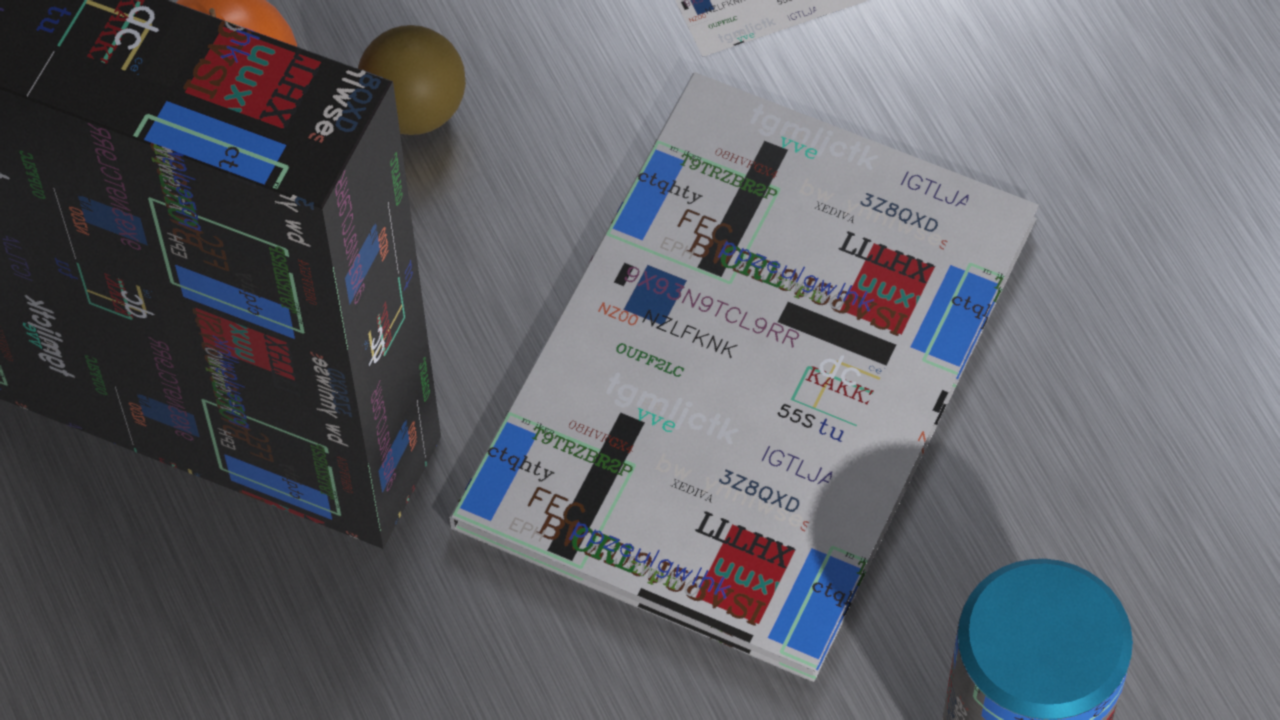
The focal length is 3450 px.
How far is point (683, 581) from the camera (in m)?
1.434
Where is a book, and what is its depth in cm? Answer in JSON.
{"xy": [747, 374], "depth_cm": 148.0}
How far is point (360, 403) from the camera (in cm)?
134.3
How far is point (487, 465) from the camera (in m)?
1.461
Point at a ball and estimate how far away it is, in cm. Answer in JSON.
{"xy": [418, 75], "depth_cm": 151.5}
